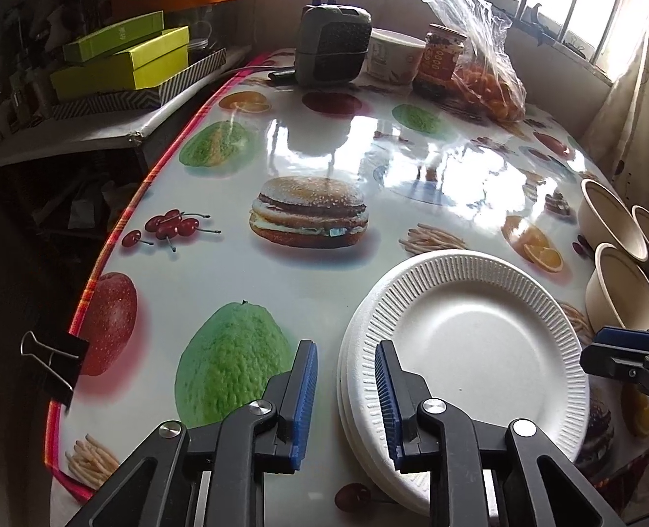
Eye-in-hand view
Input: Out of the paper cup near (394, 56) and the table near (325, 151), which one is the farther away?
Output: The paper cup lies farther out.
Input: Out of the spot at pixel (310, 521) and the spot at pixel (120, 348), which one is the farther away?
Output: The spot at pixel (120, 348) lies farther out.
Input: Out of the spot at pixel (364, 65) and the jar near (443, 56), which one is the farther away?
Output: The spot at pixel (364, 65) lies farther out.
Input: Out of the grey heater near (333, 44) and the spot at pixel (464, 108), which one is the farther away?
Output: The spot at pixel (464, 108) lies farther out.
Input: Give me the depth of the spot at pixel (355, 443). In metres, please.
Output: 0.13 m from the camera.
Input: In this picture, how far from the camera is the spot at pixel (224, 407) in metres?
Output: It's 0.15 m away.
